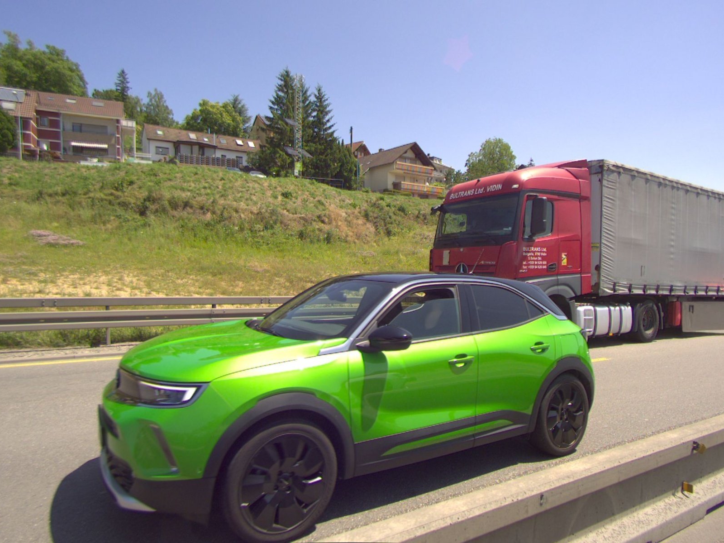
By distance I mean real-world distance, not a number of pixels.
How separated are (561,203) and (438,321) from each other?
606 centimetres

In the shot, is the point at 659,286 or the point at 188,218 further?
the point at 188,218

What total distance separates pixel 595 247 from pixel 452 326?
7.91 meters

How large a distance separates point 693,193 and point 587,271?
16.9 feet

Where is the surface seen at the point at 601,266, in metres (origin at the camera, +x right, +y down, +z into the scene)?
(5.31, -0.11, 10.01)

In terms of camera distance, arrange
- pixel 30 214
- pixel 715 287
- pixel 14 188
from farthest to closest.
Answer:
1. pixel 14 188
2. pixel 30 214
3. pixel 715 287

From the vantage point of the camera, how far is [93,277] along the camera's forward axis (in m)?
16.8

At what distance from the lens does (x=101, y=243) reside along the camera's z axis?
23564mm

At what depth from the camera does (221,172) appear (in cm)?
3586

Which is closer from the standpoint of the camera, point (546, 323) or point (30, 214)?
point (546, 323)

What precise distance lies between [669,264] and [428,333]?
11.2m

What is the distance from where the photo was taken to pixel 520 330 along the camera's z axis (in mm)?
3648

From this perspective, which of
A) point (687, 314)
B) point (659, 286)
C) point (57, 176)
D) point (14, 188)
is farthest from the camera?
point (57, 176)

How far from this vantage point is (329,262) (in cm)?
2593

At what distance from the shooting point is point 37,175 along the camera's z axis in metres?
33.4

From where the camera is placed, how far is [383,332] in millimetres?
3175

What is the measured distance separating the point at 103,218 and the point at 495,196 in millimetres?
26564

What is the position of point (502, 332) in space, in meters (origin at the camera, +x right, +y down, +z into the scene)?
(1.09, 0.45, 3.48)

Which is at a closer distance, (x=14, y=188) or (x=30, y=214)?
(x=30, y=214)

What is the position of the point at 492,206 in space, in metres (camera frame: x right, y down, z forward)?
(3.32, -1.59, 11.42)

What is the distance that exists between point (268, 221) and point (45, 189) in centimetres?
1615

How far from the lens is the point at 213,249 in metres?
25.0

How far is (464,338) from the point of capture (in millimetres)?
3207
